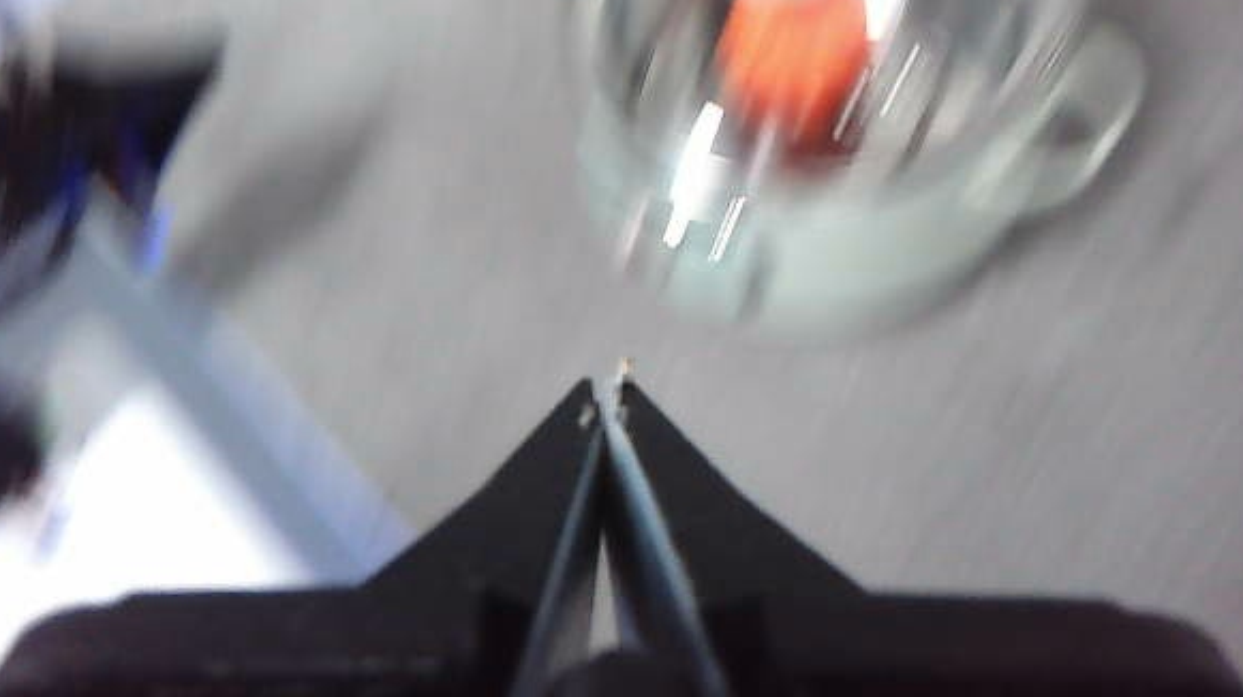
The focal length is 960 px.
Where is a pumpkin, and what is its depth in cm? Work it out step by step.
Position in the image: (792, 50)
Edges: (726, 19), (865, 70)
Apparent span = sqrt((865 - 726)^2 + (70 - 19)^2) = 148 px
True span: about 7.8 cm
Distance = focal length * true span / apparent span = 960 * 7.8 / 148 = 50.6 cm
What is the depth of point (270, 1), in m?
0.739
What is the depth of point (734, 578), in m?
0.081
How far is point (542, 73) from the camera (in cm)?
64.8
